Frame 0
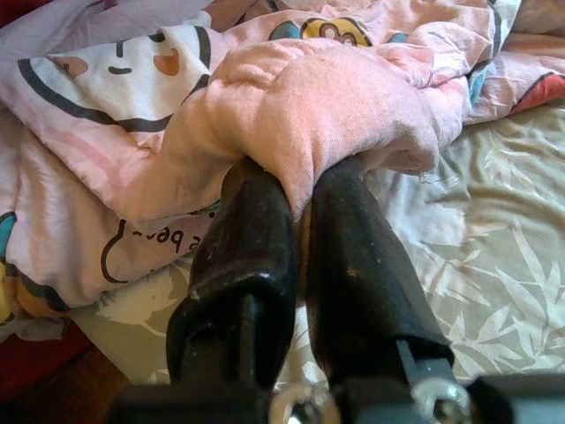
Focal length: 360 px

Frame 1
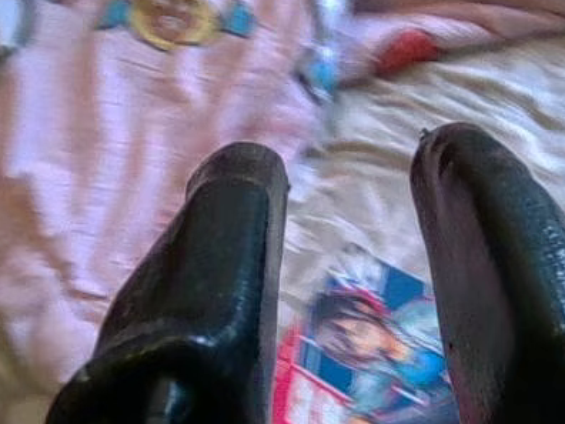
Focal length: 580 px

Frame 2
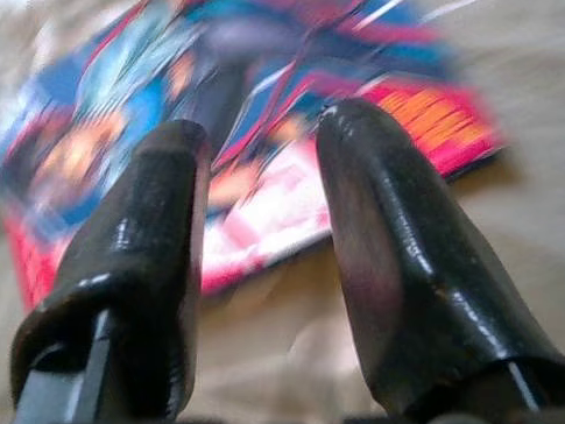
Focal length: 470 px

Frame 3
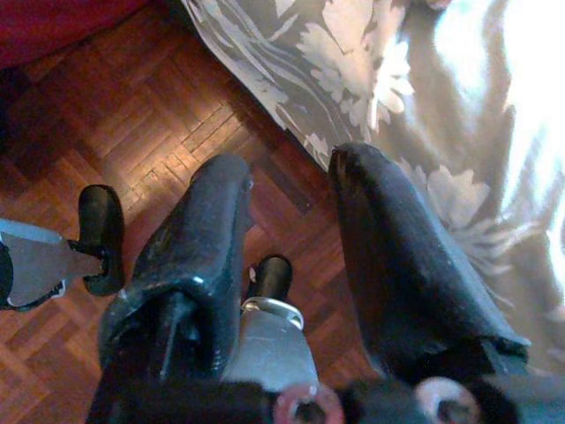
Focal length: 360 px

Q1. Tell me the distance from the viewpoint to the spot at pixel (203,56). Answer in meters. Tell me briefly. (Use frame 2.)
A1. About 0.217 m from the camera.

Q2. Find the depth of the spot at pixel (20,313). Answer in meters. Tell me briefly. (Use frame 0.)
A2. 0.278 m, roughly.

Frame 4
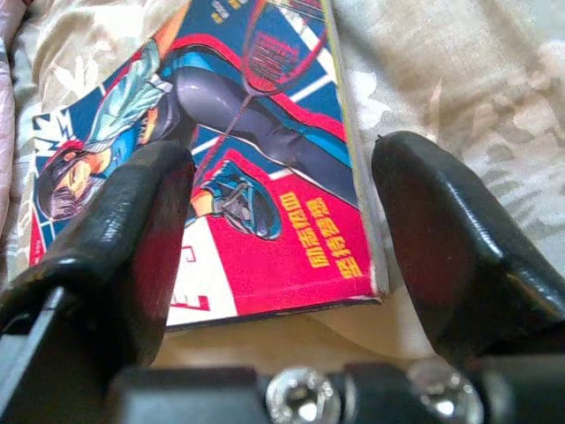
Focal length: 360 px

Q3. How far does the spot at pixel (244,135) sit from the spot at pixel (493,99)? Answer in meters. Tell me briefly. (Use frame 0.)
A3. Approximately 0.364 m.

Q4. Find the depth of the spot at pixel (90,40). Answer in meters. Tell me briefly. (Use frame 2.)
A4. Somewhere near 0.243 m.

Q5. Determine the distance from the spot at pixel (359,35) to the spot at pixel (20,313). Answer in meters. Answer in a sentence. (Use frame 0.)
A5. My estimate is 0.374 m.

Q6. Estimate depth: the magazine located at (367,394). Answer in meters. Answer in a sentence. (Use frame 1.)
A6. It's 0.347 m away.

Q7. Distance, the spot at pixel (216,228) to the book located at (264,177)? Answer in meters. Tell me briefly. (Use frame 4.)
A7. Straight line: 0.028 m.

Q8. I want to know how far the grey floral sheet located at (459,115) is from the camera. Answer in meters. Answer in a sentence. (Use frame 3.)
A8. The camera is 0.251 m from the grey floral sheet located at (459,115).

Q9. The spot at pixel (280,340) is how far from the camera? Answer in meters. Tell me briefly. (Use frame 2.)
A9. 0.184 m.

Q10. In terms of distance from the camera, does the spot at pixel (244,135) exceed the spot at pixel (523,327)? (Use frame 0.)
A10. no

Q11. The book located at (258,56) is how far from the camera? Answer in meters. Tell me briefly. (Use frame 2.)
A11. Estimated at 0.206 m.

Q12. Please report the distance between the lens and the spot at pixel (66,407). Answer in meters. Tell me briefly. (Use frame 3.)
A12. Roughly 0.689 m from the viewpoint.

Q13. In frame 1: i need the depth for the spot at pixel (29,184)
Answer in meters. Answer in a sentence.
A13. The camera is 0.441 m from the spot at pixel (29,184).

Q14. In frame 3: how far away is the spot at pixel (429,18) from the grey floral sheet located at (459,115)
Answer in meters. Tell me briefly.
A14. roughly 0.068 m

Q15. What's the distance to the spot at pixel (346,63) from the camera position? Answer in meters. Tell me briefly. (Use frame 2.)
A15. Roughly 0.192 m from the viewpoint.

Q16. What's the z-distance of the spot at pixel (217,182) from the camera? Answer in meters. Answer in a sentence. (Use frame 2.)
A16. It's roughly 0.199 m from the lens.

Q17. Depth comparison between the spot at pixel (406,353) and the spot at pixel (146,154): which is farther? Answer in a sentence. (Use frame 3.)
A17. The spot at pixel (146,154) is the more distant one.

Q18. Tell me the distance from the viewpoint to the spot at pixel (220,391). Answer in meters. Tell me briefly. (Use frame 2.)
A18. Roughly 0.187 m.

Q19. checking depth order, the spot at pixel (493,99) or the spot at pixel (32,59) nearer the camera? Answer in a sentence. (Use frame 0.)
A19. It's the spot at pixel (32,59).

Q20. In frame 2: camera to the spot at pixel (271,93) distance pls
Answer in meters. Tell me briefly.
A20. Maybe 0.200 m.

